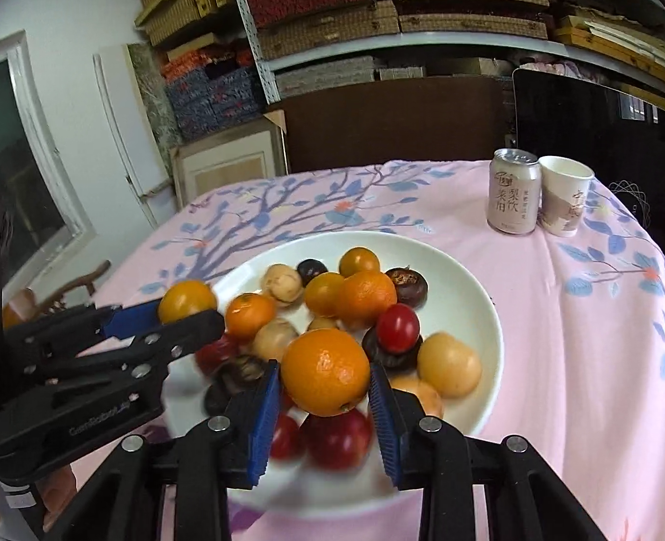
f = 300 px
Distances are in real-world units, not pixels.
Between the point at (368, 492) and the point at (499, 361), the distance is 11 cm.
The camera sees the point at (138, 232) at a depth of 121 cm.
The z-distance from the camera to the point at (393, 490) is 11 cm.
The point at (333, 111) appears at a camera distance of 101 cm.
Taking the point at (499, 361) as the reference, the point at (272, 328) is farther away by 5 cm.
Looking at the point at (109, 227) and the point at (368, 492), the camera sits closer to the point at (368, 492).
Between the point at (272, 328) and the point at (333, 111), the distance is 103 cm.
